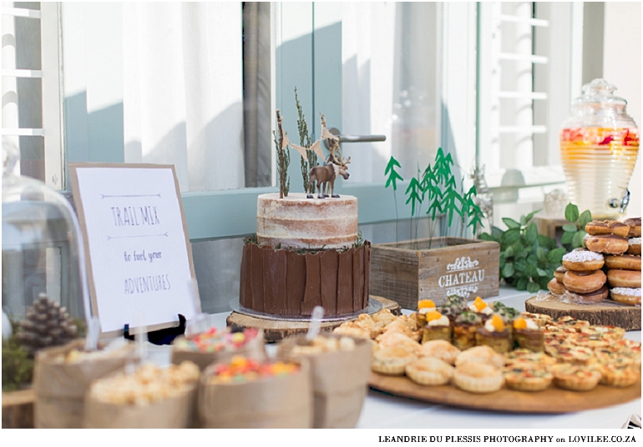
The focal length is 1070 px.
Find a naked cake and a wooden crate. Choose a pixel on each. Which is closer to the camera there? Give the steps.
Naked cake: pixel (306, 257), depth ≈ 171.4 cm
Wooden crate: pixel (435, 270), depth ≈ 197.6 cm
Depths: 171.4 < 197.6
Closer: naked cake
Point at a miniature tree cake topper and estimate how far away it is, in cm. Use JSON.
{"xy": [282, 158], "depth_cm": 179.8}
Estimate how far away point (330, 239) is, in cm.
174.1
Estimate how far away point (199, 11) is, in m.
1.95
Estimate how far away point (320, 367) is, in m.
1.30
